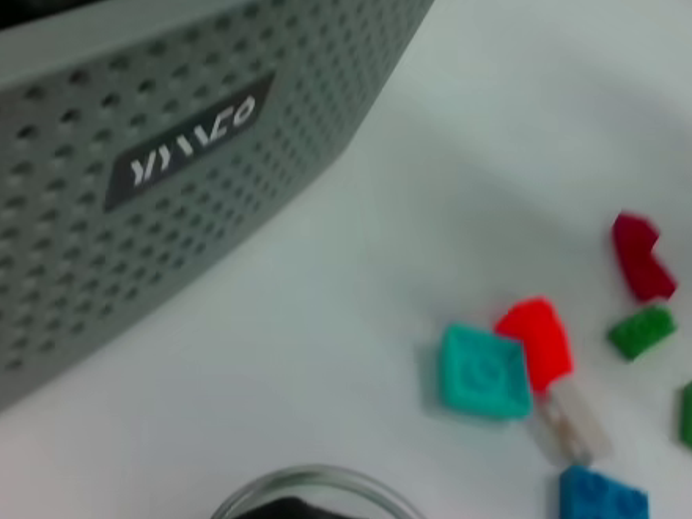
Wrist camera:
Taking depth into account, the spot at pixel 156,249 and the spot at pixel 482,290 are 0.172 m apart.
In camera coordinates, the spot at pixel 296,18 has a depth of 0.242 m.
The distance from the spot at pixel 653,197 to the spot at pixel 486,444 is 0.209 m.
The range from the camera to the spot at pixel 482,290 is 0.405 m.
